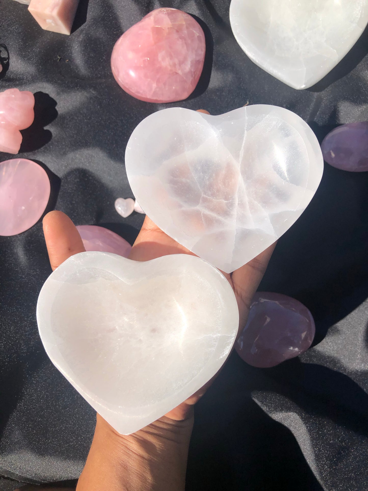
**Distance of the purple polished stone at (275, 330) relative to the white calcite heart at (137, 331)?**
Roughly 4.1 inches.

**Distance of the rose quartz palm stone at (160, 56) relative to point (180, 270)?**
Roughly 6.3 inches.

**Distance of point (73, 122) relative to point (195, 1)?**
Roughly 5.2 inches.

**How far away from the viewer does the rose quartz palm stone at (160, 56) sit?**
Roughly 12.8 inches.

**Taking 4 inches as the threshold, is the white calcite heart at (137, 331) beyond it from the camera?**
Yes.

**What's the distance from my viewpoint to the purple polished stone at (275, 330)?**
Roughly 12.5 inches.

